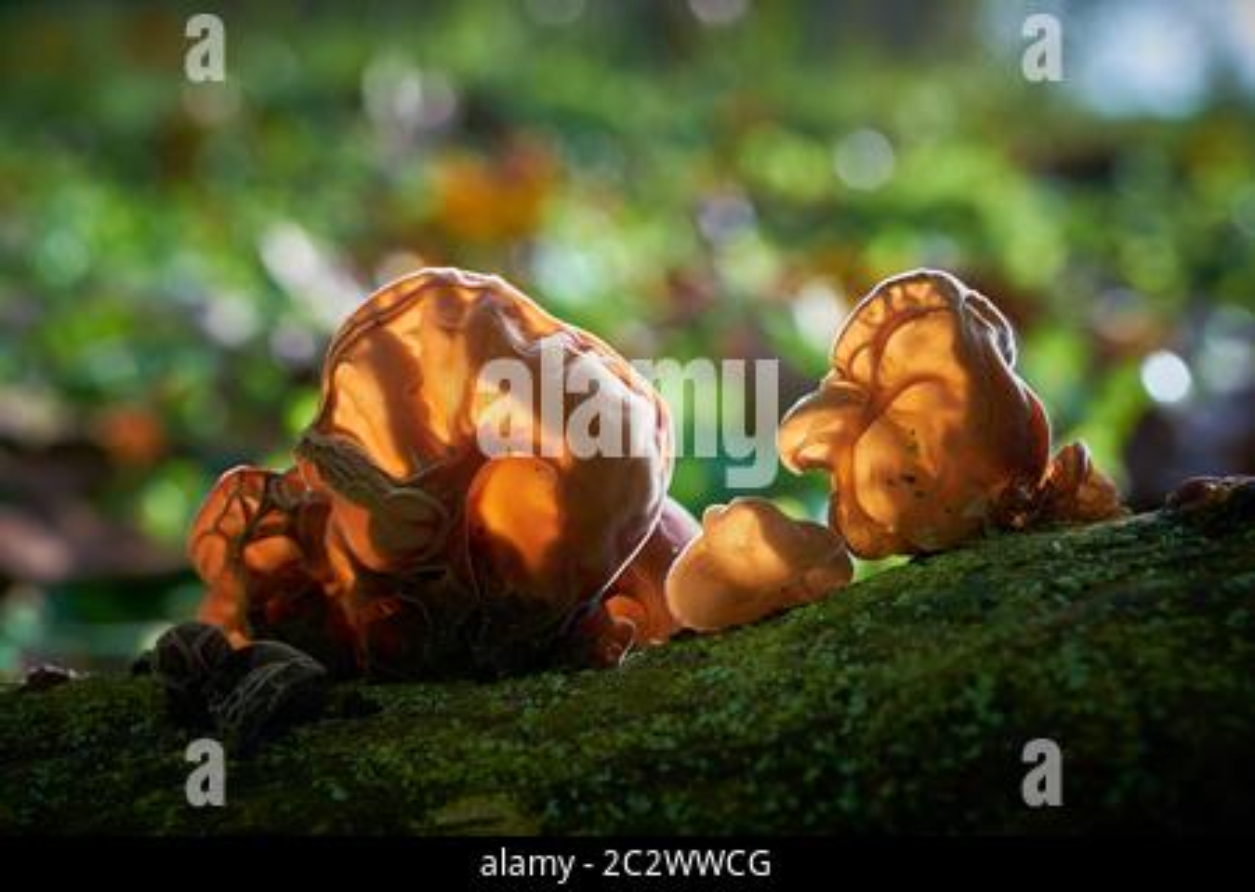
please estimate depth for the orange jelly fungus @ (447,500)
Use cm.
28.7
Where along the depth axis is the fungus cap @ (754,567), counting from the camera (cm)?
28.8
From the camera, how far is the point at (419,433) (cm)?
28.9
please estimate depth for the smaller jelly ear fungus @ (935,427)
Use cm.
28.7
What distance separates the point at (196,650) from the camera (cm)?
28.4
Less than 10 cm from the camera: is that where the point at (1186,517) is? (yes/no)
no
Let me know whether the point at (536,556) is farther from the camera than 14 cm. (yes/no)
yes
